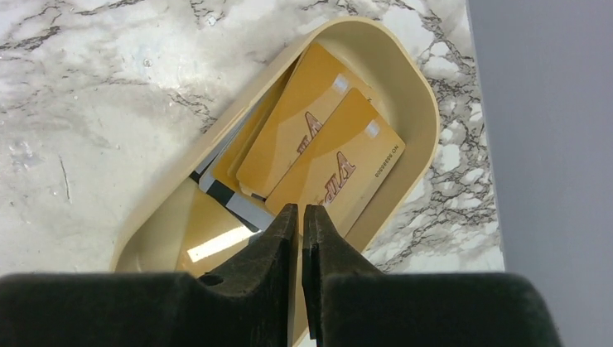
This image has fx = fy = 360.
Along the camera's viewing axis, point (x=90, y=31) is 0.168 m out.
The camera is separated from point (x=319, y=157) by 0.202 m.
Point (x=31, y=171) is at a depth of 0.165 m.
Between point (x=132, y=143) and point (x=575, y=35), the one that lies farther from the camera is point (x=575, y=35).
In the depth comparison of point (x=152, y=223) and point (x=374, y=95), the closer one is point (x=152, y=223).
